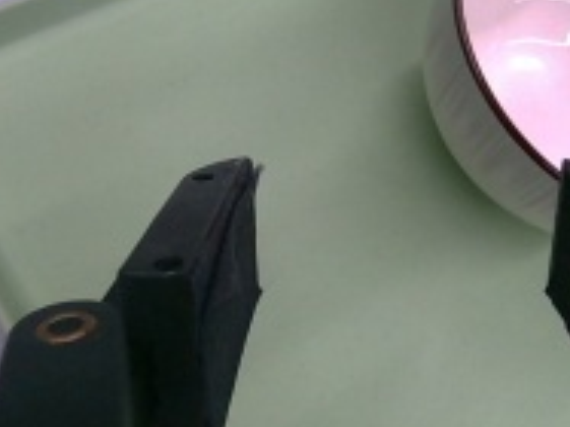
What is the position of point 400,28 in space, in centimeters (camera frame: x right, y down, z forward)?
(5.0, -8.0, 28.0)

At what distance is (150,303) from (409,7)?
0.241 meters

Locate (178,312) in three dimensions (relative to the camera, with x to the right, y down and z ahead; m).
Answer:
(-0.012, 0.011, 0.076)

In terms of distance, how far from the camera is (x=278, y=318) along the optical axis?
0.240 m

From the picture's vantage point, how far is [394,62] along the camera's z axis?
275 mm

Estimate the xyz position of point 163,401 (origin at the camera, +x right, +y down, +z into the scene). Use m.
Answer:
(-0.014, 0.022, 0.080)

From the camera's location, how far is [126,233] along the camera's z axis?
23.2 centimetres

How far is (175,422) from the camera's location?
8.0 centimetres

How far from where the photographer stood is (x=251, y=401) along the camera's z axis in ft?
0.754

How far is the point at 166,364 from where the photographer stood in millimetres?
78

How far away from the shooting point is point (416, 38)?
0.280 meters

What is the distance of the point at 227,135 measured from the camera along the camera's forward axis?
0.252 metres

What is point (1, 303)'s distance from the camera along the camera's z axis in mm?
205
